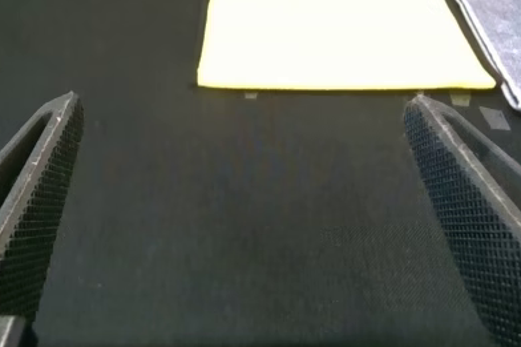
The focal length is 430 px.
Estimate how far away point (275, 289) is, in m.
0.296
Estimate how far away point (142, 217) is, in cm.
33.4
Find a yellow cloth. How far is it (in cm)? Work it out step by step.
Pixel: (330, 20)
Edges: (208, 17), (453, 17)
Apparent size = 453 - 208 = 245 px
Physical size ≈ 28.1 cm
Distance from the camera = focal length * physical size / apparent size = 430 * 28.1 / 245 = 49.3 cm
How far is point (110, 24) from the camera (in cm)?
49.4
